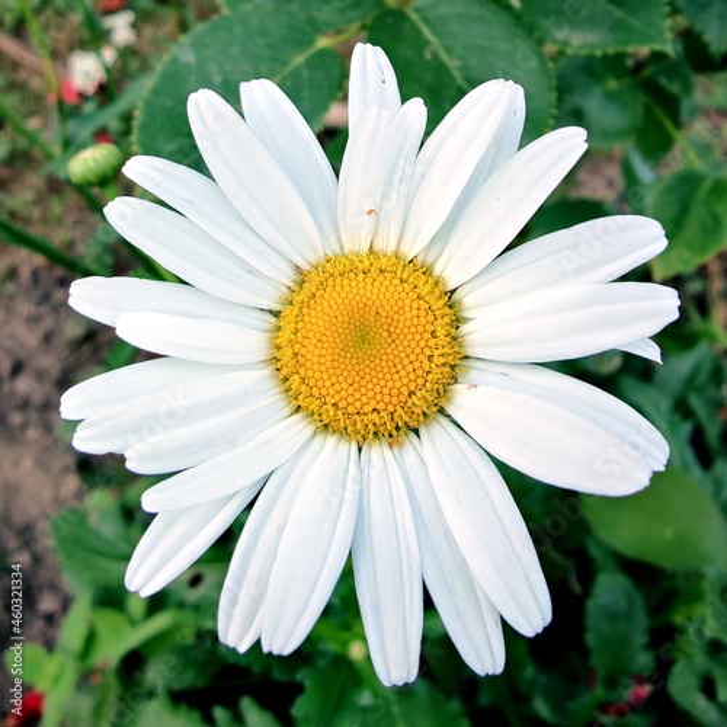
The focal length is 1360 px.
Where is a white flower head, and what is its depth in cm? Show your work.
Pixel: (367, 364)
Opposite edges: (288, 652), (384, 54)
Apparent span = sqrt((384 - 288)^2 + (652 - 54)^2) = 606 px
Physical span ≈ 7.6 cm
Distance from the camera = focal length * physical span / apparent span = 1360 * 7.6 / 606 = 17.1 cm
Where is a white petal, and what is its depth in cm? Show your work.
Pixel: (387, 567)
Opposite edges: (378, 442), (399, 684)
Apparent span = sqrt((399 - 378)^2 + (684 - 442)^2) = 243 px
Physical span ≈ 3.0 cm
Distance from the camera = focal length * physical span / apparent span = 1360 * 3.0 / 243 = 16.8 cm
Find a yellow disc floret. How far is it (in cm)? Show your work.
Pixel: (368, 345)
Opposite edges: (362, 442), (371, 252)
Apparent span = sqrt((371 - 362)^2 + (442 - 252)^2) = 190 px
Physical span ≈ 2.5 cm
Distance from the camera = focal length * physical span / apparent span = 1360 * 2.5 / 190 = 17.9 cm
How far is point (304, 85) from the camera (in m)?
0.192
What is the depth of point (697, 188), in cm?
20.7
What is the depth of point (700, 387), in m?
0.259
